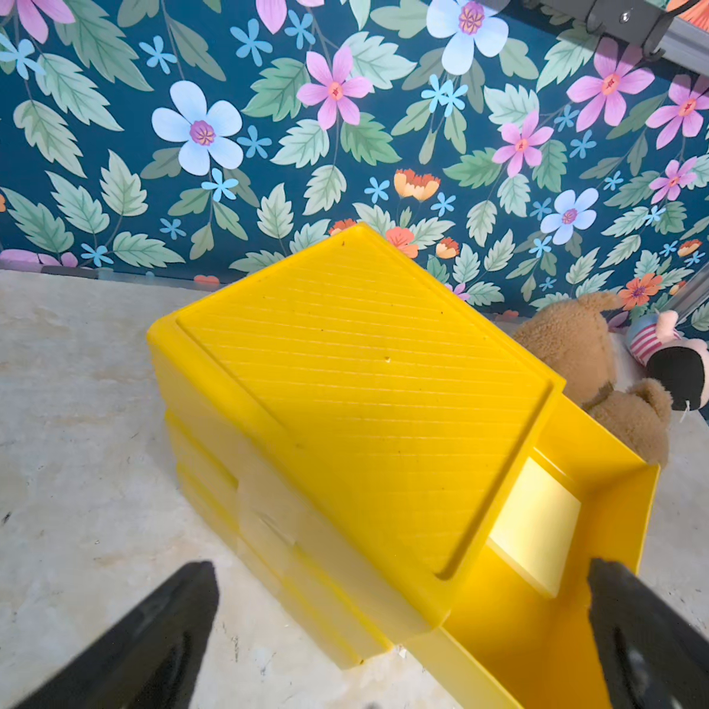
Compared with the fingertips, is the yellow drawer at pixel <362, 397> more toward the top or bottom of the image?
The yellow drawer at pixel <362, 397> is closer to the top edge than the fingertips.
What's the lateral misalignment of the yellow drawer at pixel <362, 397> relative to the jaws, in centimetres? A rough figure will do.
That's 3 centimetres to the left.
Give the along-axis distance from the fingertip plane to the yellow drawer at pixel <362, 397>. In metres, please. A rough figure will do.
0.13 metres forward.
